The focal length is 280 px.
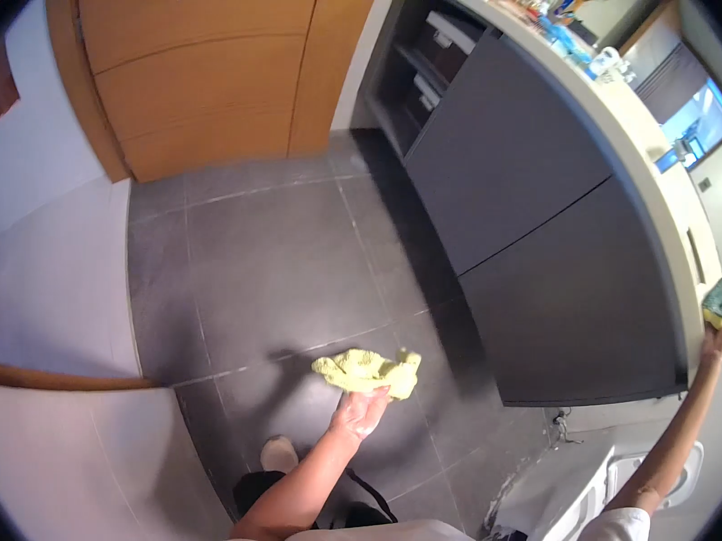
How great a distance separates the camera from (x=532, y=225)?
0.500m

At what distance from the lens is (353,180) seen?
1.108 m

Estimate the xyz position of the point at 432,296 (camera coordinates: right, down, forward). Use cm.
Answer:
(25.9, 9.5, 98.4)

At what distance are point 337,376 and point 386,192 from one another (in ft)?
2.795

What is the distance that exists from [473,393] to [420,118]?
3.595ft

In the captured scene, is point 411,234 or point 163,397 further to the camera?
point 411,234

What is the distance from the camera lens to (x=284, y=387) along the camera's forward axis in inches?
30.51

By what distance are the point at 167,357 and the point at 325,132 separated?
982 millimetres

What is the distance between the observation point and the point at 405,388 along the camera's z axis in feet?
1.394

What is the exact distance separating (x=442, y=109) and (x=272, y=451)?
1.057 m

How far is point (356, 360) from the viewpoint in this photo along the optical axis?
40.7 cm

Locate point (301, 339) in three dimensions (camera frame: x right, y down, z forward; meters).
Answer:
(-0.187, 0.218, 0.847)

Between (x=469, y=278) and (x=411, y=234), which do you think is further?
(x=411, y=234)

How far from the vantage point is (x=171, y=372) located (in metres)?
0.669

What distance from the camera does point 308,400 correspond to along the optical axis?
0.779m

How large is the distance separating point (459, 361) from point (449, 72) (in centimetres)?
97.1

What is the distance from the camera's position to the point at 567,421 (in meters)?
0.939

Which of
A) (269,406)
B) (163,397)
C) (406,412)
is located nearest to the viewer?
(163,397)

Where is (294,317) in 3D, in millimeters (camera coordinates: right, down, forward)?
(-217, 152, 880)

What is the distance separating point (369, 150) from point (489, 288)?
0.812 meters

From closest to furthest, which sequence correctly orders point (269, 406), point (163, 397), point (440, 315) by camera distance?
1. point (163, 397)
2. point (269, 406)
3. point (440, 315)

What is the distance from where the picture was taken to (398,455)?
2.591ft

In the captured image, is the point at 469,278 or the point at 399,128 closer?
the point at 469,278
